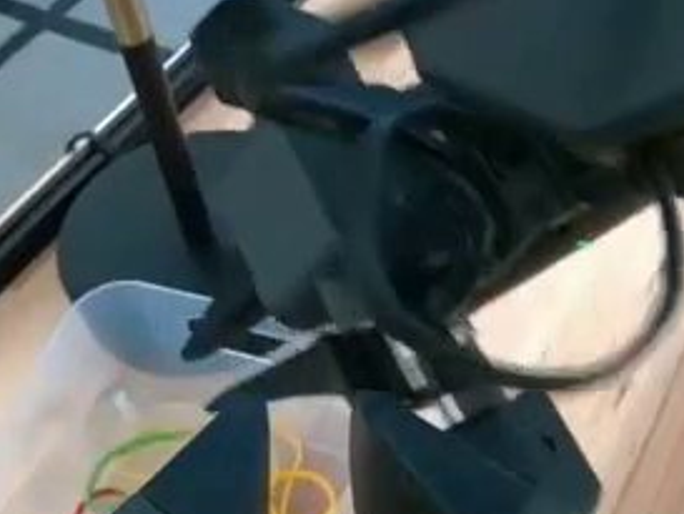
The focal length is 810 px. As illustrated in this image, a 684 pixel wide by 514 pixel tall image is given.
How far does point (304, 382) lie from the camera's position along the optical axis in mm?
255

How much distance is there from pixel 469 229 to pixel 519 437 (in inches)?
2.43

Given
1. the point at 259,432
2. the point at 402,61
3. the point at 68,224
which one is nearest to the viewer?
the point at 259,432

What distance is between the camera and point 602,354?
0.391 m

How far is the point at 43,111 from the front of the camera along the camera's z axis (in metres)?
1.971

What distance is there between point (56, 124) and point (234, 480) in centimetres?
201.7

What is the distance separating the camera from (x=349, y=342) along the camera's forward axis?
23.5 cm

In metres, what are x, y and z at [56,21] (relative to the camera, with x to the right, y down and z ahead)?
(-0.811, -0.668, 2.240)

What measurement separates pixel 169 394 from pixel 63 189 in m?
0.156

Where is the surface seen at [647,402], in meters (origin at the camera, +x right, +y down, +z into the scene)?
(0.133, 0.064, 0.373)

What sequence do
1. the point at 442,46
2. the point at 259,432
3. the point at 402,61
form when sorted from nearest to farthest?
1. the point at 259,432
2. the point at 442,46
3. the point at 402,61

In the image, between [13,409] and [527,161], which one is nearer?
[527,161]

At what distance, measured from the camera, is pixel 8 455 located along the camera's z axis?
37.0 cm

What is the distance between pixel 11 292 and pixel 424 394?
296 mm

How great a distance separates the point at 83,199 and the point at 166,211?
5.1 centimetres

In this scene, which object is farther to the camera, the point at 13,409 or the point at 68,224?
the point at 68,224

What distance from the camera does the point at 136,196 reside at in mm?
443

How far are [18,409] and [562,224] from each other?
0.289 m

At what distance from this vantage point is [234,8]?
0.254m

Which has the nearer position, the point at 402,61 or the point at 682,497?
the point at 682,497

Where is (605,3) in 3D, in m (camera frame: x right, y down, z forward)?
(0.041, -0.040, 0.137)

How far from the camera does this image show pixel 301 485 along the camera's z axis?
1.152ft

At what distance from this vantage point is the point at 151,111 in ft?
1.181
